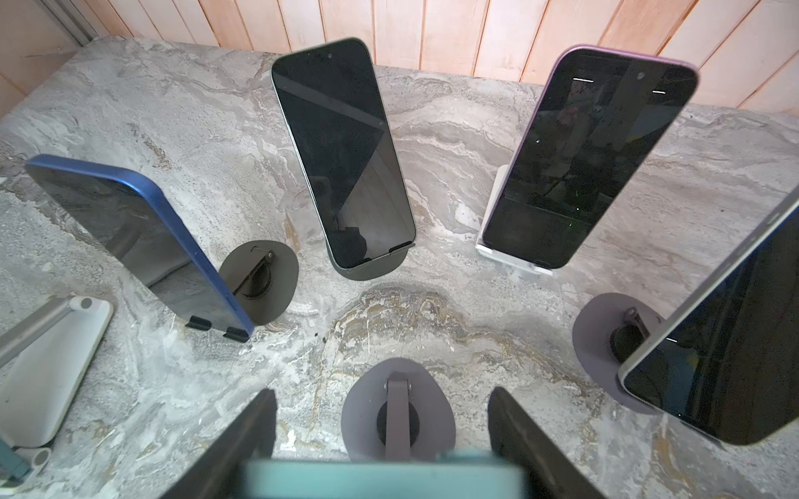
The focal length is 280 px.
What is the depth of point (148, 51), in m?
0.472
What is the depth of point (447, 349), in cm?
23.6
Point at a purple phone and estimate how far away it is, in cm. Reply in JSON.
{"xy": [614, 97], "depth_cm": 16.2}
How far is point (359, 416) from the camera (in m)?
0.218
